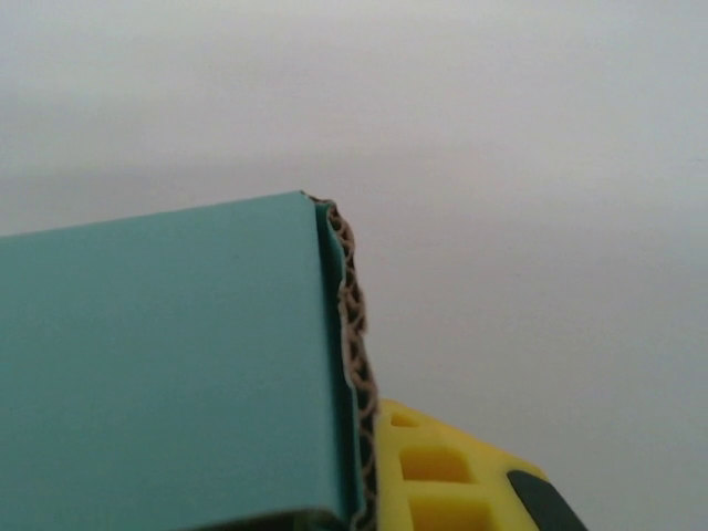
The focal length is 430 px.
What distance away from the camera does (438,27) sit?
198 millimetres

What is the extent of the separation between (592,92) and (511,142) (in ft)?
0.153

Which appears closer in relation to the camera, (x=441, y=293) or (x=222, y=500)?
(x=222, y=500)

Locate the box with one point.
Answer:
(167, 377)

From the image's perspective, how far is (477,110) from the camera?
0.600 ft

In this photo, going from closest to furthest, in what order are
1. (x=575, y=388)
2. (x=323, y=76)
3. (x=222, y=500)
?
(x=222, y=500) → (x=575, y=388) → (x=323, y=76)

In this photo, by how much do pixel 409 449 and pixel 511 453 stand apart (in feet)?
0.277

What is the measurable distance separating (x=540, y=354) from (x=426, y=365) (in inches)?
1.57

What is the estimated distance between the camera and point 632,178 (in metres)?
0.172

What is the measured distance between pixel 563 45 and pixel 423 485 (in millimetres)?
206

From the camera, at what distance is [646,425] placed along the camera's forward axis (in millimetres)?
141

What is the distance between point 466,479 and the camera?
0.063m

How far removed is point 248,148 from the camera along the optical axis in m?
0.176

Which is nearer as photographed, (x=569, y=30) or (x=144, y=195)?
(x=144, y=195)

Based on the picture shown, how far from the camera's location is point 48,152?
176 millimetres

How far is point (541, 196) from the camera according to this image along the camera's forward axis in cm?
16.9

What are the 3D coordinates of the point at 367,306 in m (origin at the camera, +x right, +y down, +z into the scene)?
(0.004, 0.015, 0.154)

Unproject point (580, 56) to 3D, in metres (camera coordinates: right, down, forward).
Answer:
(0.101, -0.094, 0.193)
